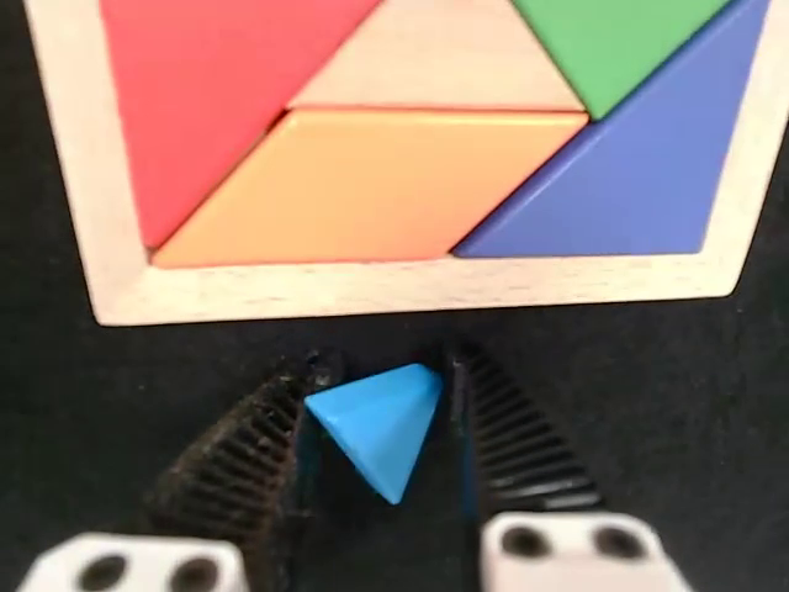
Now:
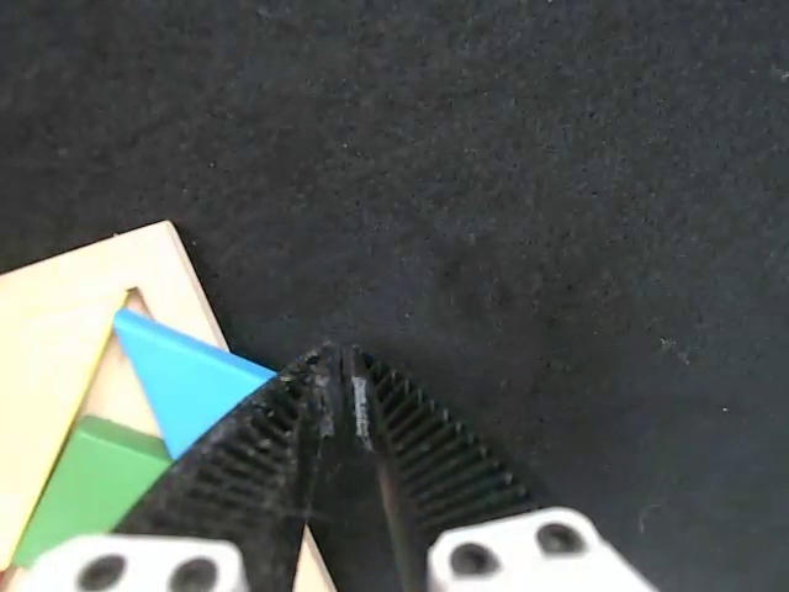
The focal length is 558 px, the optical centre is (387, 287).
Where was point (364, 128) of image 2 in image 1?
out of view
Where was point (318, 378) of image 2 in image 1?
moved
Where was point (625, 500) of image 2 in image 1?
out of view
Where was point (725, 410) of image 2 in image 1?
out of view
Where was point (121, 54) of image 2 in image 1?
out of view
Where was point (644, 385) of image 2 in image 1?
out of view
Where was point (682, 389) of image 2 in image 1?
out of view
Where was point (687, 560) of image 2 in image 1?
out of view
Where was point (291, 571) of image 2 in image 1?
on the gripper
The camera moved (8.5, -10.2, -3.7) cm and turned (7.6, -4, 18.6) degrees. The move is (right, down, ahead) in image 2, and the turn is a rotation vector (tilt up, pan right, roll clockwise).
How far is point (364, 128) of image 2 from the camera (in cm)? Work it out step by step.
Same point in image 1: out of view, so can't triangulate
Depth ≈ 12.6 cm
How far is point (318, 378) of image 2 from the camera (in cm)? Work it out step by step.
Same point in image 1: it moved, so can't triangulate
Depth ≈ 11.5 cm
